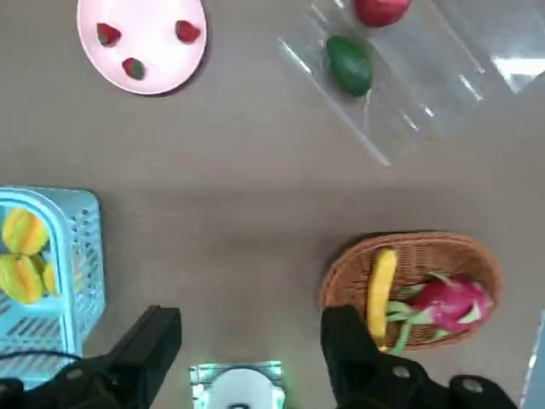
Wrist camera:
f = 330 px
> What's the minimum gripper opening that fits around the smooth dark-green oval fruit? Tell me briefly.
To fit around the smooth dark-green oval fruit, the fingers should spread 2.1 inches.
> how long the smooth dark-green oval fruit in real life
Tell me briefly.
The object referred to as the smooth dark-green oval fruit is roughly 3.8 inches long.
